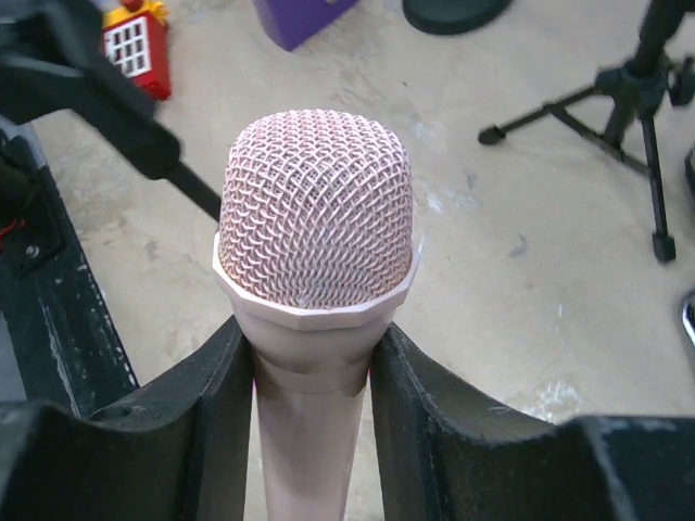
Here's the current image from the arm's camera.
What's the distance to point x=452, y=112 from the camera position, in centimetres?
42.9 centimetres

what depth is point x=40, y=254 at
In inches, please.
19.5 inches

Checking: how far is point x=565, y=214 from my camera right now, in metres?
0.373 metres

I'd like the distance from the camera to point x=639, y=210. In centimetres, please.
36.0 centimetres

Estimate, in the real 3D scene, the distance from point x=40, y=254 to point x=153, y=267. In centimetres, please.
14.8 centimetres

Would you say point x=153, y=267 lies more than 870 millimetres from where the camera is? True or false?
false

